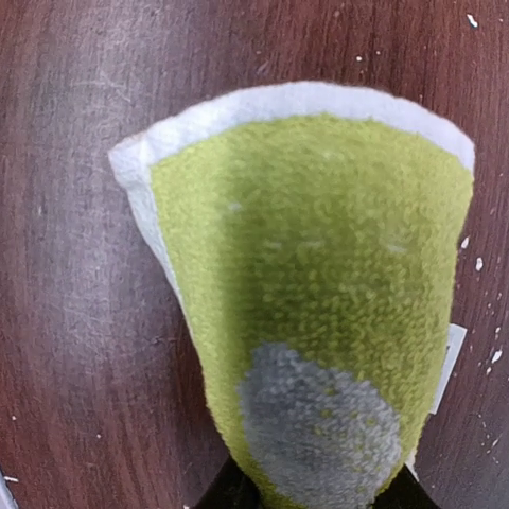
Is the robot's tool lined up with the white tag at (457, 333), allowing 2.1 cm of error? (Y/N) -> N
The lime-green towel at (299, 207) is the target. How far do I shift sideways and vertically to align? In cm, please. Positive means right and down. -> (-0.3, -7.1)
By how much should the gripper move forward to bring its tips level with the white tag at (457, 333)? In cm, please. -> 2.9
